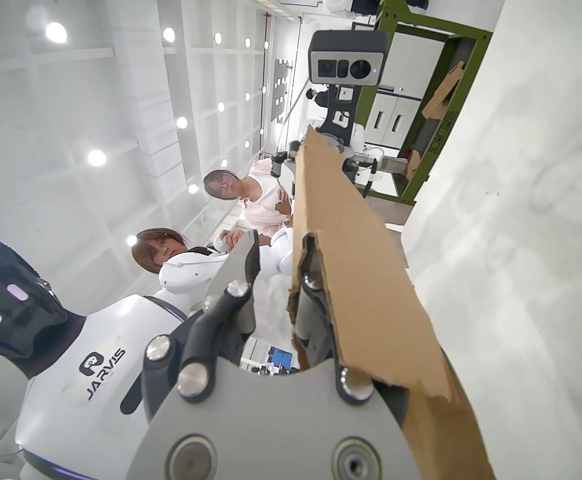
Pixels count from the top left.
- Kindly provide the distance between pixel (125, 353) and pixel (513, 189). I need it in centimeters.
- I get 59.7 cm.
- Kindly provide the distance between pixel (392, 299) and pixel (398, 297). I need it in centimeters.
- I get 0.4 cm.
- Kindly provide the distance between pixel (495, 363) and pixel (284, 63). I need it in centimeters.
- I get 777.4 cm.
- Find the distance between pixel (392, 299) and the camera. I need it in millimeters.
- It's roughly 81 mm from the lens.
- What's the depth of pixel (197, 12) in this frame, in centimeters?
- The camera is 395.9 cm from pixel (197, 12).
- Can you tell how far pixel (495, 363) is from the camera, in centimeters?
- I'd say 23.2 cm.
